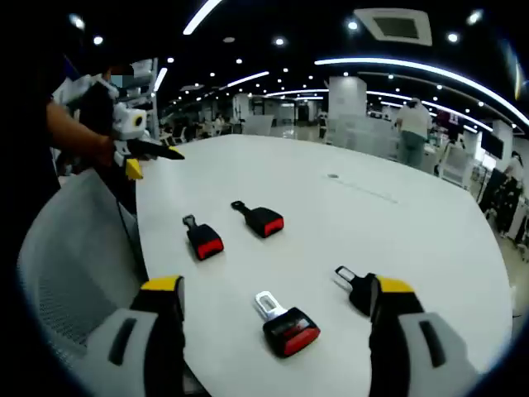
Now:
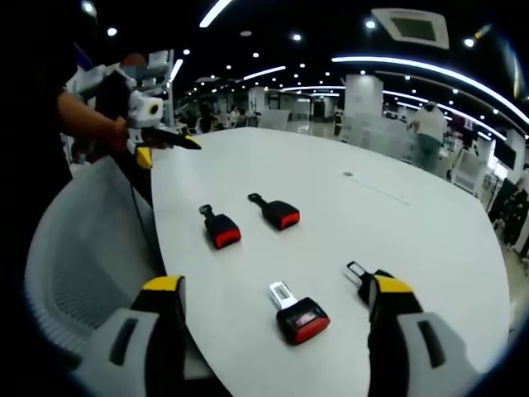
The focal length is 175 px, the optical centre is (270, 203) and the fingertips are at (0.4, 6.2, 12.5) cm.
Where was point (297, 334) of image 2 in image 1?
[285, 346]
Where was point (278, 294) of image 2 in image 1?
[264, 304]
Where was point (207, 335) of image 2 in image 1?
[194, 348]
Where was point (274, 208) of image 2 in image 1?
[258, 215]
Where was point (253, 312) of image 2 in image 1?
[240, 324]
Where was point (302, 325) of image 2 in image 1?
[290, 337]
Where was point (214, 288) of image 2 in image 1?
[199, 300]
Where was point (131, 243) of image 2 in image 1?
[117, 256]
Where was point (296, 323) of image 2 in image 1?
[285, 335]
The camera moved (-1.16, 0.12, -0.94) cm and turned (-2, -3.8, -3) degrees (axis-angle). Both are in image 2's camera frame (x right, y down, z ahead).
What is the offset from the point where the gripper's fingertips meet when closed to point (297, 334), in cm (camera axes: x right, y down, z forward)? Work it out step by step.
Match in image 1: (285, 346)
Lens distortion: too large to triangulate
Depth by eye ≈ 13.9 cm
Right of the camera ≈ 2.7 cm
Down from the camera ≈ 13.3 cm
From the fingertips = (right, down, depth) − fingertips = (2.7, 13.3, 13.9) − (0.4, 6.2, 12.5) = (2.3, 7.1, 1.4) cm
Between the fingers? no
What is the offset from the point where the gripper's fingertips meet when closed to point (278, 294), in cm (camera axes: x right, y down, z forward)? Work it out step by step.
Match in image 1: (264, 304)
Lens distortion: too large to triangulate
Depth by eye ≈ 20.8 cm
Right of the camera ≈ 1.1 cm
Down from the camera ≈ 11.9 cm
From the fingertips = (right, down, depth) − fingertips = (1.1, 11.9, 20.8) − (0.4, 6.2, 12.5) = (0.7, 5.7, 8.3) cm
Between the fingers? no
